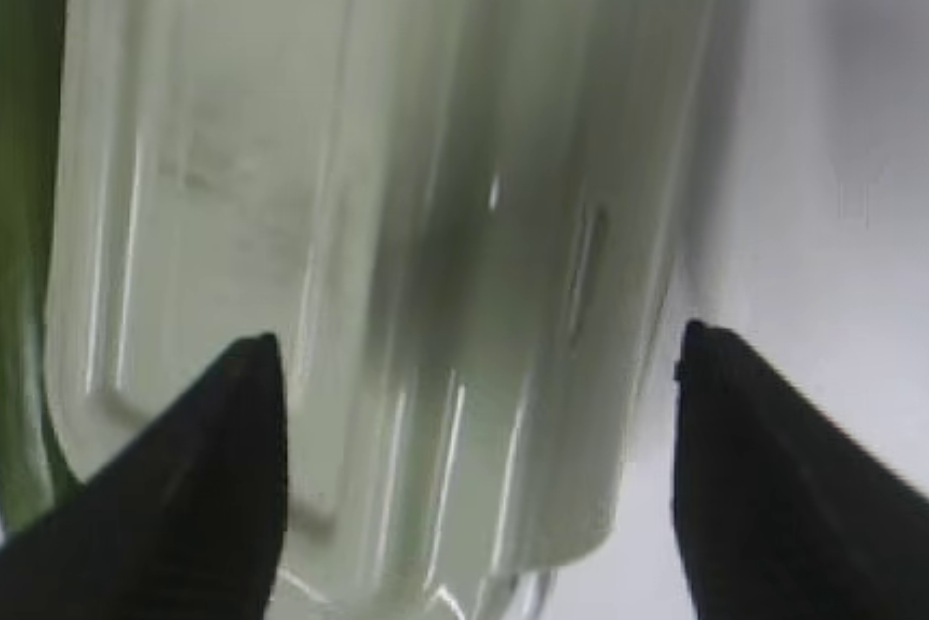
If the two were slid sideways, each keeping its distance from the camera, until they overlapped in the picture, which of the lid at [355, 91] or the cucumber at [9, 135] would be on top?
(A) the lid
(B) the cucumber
A
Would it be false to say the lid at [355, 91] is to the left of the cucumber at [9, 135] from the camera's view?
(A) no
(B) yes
B
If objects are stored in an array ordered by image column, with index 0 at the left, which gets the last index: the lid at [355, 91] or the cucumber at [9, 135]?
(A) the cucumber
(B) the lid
B
